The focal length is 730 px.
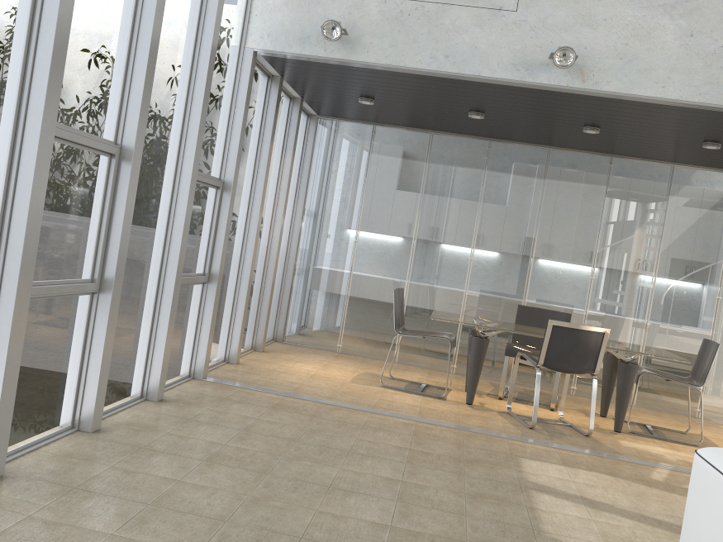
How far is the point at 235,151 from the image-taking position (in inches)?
230

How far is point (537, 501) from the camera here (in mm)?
4194

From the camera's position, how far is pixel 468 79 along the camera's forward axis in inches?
224

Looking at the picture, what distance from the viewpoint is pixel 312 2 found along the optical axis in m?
5.75

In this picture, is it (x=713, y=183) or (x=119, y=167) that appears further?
(x=713, y=183)

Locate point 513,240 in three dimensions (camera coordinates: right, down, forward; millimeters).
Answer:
(1713, -341, 8295)

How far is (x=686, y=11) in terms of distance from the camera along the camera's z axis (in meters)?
5.40

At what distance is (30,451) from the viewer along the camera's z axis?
364 centimetres

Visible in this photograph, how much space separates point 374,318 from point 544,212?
227 cm

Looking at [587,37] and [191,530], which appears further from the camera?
[587,37]

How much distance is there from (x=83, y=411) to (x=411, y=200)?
5.10 meters

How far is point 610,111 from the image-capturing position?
6.07m

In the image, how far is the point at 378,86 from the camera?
6.48 m

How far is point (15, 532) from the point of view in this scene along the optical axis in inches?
109

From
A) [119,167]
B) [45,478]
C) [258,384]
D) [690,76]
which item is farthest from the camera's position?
[258,384]

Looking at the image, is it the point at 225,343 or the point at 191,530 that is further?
the point at 225,343

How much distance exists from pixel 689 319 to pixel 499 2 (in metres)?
4.38

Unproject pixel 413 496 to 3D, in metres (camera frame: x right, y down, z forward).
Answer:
(0.28, 1.20, 3.92)

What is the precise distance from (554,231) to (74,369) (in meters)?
5.73

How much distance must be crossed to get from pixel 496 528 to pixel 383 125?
18.5ft

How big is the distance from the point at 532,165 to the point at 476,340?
259cm

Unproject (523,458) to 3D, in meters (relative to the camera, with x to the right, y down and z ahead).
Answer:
(1.11, 1.29, 5.09)

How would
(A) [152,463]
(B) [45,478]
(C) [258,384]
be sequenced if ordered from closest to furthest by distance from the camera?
(B) [45,478], (A) [152,463], (C) [258,384]
